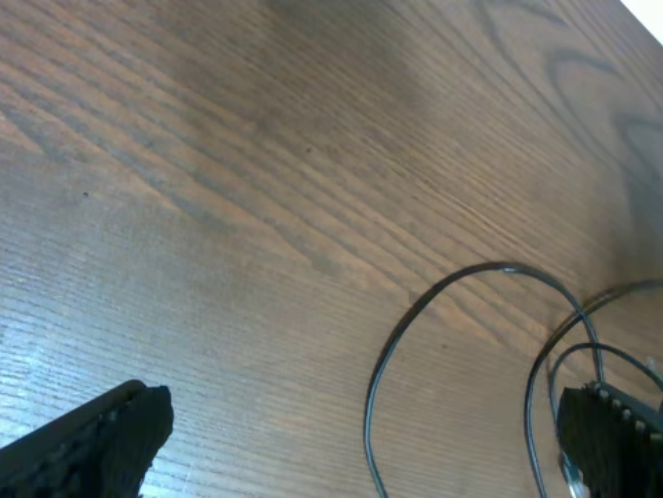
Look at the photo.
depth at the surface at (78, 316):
10 in.
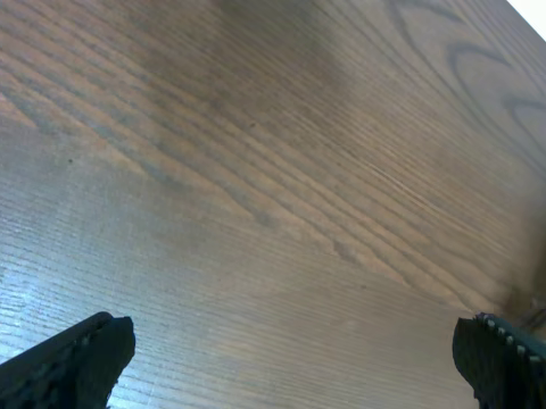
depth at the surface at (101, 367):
4 in.
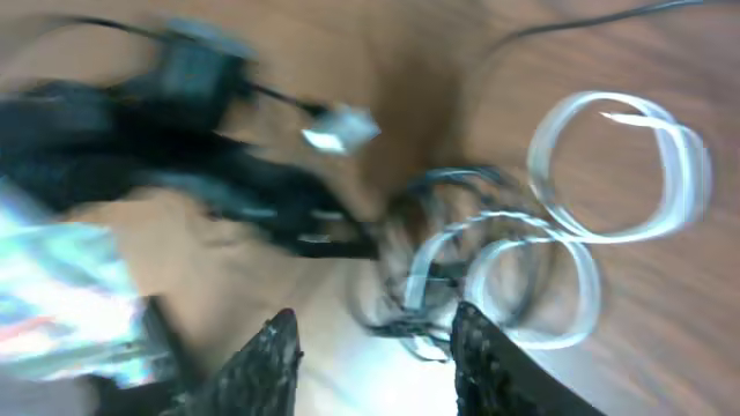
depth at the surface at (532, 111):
12 in.
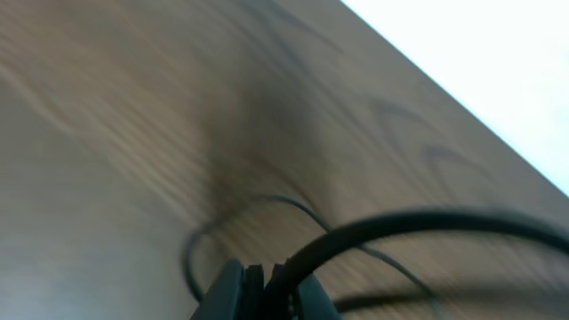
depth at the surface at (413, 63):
21 in.
